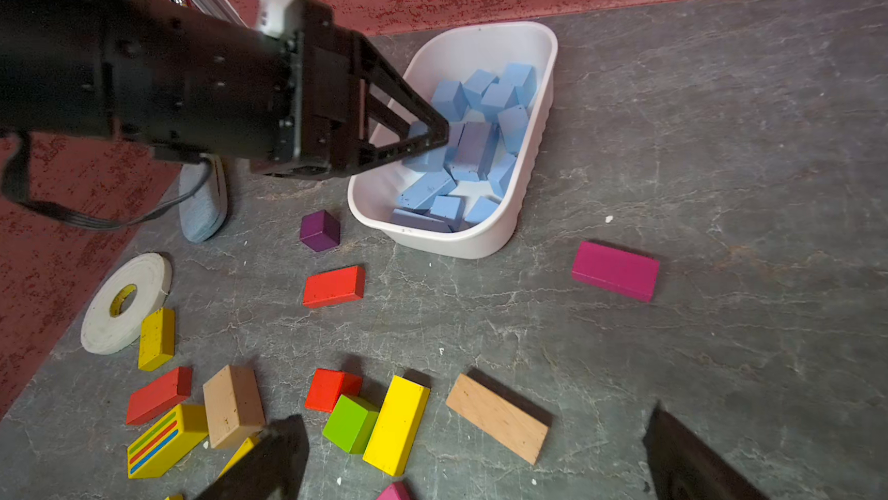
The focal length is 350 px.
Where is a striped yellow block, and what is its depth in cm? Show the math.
Location: (176, 432)
Opposite edges: (152, 426), (180, 458)
Span in the image = sqrt((180 - 152)^2 + (458 - 426)^2) = 43 px
True span ≈ 3.7 cm
Distance from the camera = focal length * true span / span in the image = 350 * 3.7 / 43 = 30.1 cm
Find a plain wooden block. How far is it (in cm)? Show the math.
Location: (497, 417)
Opposite edges: (452, 389), (541, 446)
Span in the image = sqrt((541 - 452)^2 + (446 - 389)^2) = 106 px
True span ≈ 7.3 cm
Distance from the camera = focal length * true span / span in the image = 350 * 7.3 / 106 = 24.1 cm
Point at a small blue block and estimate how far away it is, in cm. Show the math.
Location: (449, 100)
Opposite edges: (437, 85), (464, 112)
Span in the image = sqrt((464 - 437)^2 + (112 - 85)^2) = 38 px
True span ≈ 4.3 cm
Distance from the camera = focal length * true span / span in the image = 350 * 4.3 / 38 = 39.6 cm
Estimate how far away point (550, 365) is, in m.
0.269
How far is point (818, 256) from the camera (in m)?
0.248
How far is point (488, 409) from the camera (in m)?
0.254
